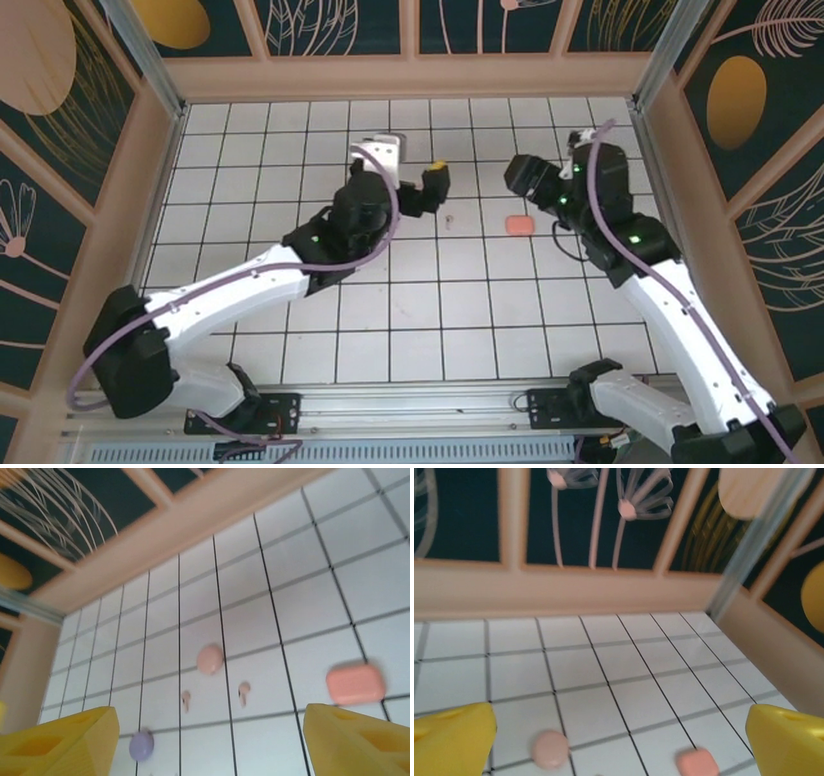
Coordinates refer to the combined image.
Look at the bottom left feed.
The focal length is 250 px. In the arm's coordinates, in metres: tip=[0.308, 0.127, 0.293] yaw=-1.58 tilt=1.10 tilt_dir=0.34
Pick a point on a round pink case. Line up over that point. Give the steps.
Round pink case: at (210, 659)
Going straight down, the gripper lands at: (343, 752)
Gap right in the image ≈ -0.168 m
Gap up in the image ≈ 0.150 m
Image right, in the arm's axes = (cos(yaw), sin(yaw)) = (cos(-1.58), sin(-1.58)) = (-0.009, -1.000)
Image up, in the arm's axes = (-sin(yaw), cos(yaw)) = (1.000, -0.009)
Move = gap right · image right + gap up · image up = -0.168 · (-0.009, -1.000) + 0.150 · (1.000, -0.009) = (0.152, 0.167) m
Goal = tip + move = (0.308, 0.127) + (0.152, 0.167) = (0.460, 0.294) m
Length of the move = √(0.152² + 0.167²) = 0.226 m
Lined up already (within 0.02 m)? 0.226 ≥ 0.02, so no
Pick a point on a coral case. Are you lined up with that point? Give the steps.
Coral case: at (354, 684)
Going straight down, the gripper lands at: (343, 752)
Gap right in the image ≈ 0.034 m
Gap up in the image ≈ 0.069 m
Image right, in the arm's axes = (cos(yaw), sin(yaw)) = (cos(-1.58), sin(-1.58)) = (-0.009, -1.000)
Image up, in the arm's axes = (-sin(yaw), cos(yaw)) = (1.000, -0.009)
Move = gap right · image right + gap up · image up = 0.034 · (-0.009, -1.000) + 0.069 · (1.000, -0.009) = (0.069, -0.035) m
Goal = tip + move = (0.308, 0.127) + (0.069, -0.035) = (0.377, 0.092) m
Length of the move = √(0.069² + (-0.035)²) = 0.077 m
Lined up (within 0.02 m)? 0.077 ≥ 0.02, so no
